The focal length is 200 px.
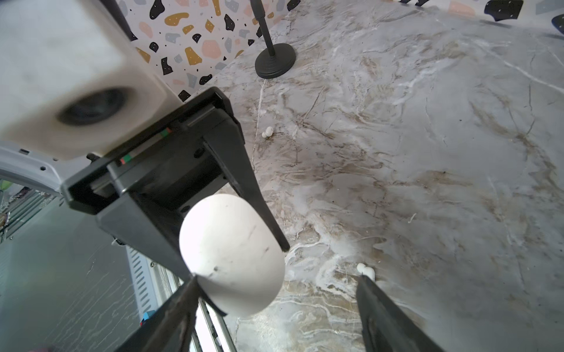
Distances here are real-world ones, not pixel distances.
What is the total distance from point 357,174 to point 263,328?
0.267 meters

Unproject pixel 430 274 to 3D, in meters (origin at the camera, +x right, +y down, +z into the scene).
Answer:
(0.196, 0.120, 0.253)

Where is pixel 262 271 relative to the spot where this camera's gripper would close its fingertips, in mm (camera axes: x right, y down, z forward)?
(-7, -5, 4)

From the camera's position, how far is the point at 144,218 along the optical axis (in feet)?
0.324

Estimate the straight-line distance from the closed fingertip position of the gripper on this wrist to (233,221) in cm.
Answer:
3.6

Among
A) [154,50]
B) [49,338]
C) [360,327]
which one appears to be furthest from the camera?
[154,50]

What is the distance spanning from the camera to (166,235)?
0.100 metres

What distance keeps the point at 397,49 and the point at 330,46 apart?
155 millimetres

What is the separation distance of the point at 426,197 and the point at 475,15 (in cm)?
43.1

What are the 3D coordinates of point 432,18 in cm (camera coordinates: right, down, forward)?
(34.6, -32.7, 44.0)

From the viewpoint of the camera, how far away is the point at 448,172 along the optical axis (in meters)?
0.297

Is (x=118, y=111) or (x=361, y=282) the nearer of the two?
(x=118, y=111)

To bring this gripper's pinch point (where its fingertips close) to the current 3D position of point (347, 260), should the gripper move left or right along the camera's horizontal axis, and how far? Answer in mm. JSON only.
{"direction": "right", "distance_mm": 103}

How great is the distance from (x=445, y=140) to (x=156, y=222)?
40.5 cm

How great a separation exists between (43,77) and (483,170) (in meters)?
0.424

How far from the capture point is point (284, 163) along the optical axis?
15.53 inches

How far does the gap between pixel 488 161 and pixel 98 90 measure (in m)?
0.425

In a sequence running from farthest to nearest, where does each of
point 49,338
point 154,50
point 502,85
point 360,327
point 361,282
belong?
point 154,50
point 49,338
point 502,85
point 360,327
point 361,282

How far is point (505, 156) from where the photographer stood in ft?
0.930

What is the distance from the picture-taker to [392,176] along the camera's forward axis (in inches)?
12.58

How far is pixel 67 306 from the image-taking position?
0.404m

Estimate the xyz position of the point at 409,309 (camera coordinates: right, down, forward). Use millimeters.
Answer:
(163, 158, 245)

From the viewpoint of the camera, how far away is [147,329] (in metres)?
0.064

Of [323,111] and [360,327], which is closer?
[360,327]

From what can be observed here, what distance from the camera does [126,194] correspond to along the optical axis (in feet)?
0.326

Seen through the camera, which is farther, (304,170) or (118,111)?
(304,170)

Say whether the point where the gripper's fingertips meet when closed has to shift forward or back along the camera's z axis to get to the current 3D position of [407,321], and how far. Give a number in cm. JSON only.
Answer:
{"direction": "back", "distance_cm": 2.8}
